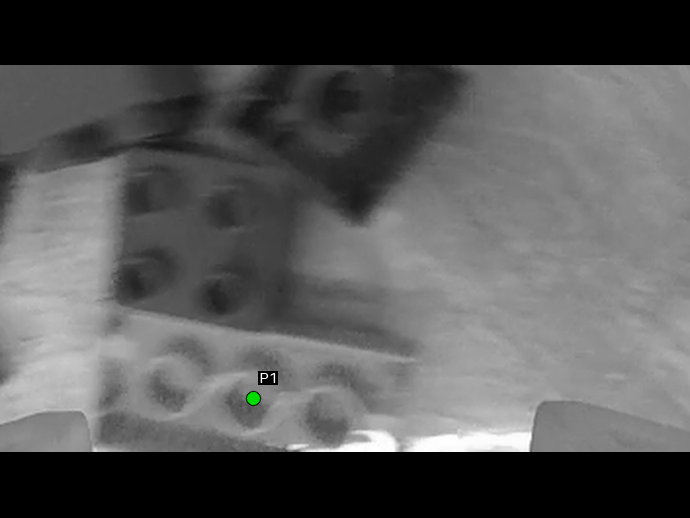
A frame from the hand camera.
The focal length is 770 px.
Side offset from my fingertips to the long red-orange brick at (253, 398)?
Left 0.011 m
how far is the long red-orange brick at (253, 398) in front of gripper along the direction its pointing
0.047 m
